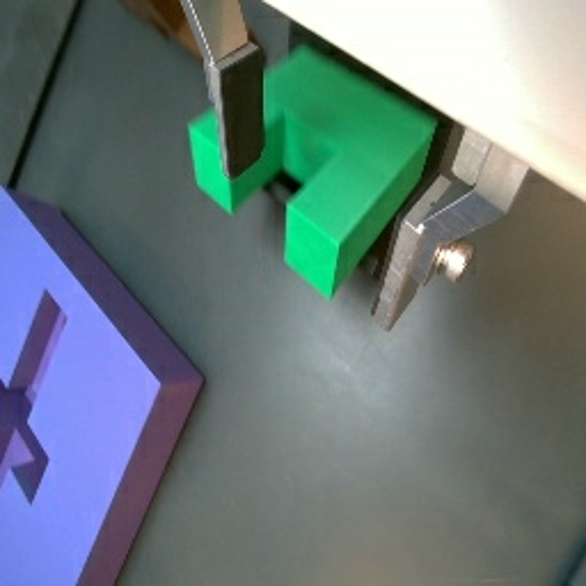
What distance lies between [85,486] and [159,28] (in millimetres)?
296

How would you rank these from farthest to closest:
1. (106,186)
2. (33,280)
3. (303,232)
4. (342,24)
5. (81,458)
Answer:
(106,186)
(33,280)
(81,458)
(303,232)
(342,24)

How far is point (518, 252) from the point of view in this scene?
0.214 meters

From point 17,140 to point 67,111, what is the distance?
0.212 feet

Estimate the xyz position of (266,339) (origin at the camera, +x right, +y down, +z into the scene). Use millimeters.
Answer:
(-15, 25, 271)

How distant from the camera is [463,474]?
21.5cm

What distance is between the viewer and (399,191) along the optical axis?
0.202 metres

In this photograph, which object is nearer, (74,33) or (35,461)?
(35,461)

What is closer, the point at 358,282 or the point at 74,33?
the point at 358,282

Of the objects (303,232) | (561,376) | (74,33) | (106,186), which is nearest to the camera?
(303,232)

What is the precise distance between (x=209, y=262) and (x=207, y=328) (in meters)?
0.041

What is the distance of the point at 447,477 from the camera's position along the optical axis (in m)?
0.219

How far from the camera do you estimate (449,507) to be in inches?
8.53

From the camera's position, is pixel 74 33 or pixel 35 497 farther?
pixel 74 33

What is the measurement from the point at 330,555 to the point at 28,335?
27.2 cm

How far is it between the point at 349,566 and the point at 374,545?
21 millimetres

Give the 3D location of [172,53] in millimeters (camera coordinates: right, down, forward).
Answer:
(-105, -168, 329)

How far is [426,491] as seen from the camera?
0.729 feet

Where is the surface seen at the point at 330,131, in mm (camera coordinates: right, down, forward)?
(25, -68, 199)

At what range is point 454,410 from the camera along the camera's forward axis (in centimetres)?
22.0

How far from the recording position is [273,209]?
27.8 centimetres

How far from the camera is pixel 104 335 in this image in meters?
0.261

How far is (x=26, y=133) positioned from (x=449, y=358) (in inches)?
17.89
